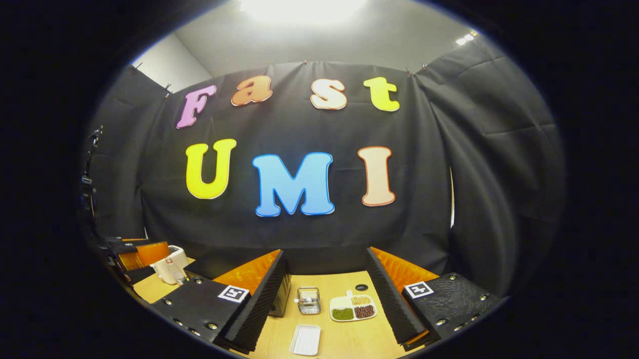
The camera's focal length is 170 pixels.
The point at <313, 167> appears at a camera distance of 711mm.
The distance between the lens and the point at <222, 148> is 663mm.
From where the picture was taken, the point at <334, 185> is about 711mm away.
